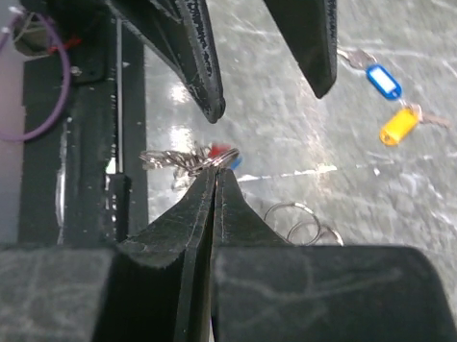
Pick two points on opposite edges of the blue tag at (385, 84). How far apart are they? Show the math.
Physical size ≈ 5.1 cm
Edges: (369, 66), (400, 99)
Size in the image = √((400 − 369)² + (99 − 66)²) = 45 px
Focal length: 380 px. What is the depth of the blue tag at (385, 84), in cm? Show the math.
Distance = focal length × physical size / size in the image = 380 × 5.1 / 45 = 43.1 cm
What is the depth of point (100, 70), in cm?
48.1
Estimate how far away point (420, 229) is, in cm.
38.3
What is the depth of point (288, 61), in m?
0.461
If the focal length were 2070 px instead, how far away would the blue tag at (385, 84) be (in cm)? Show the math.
Distance = focal length × physical size / size in the image = 2070 × 5.1 / 45 = 234.6 cm
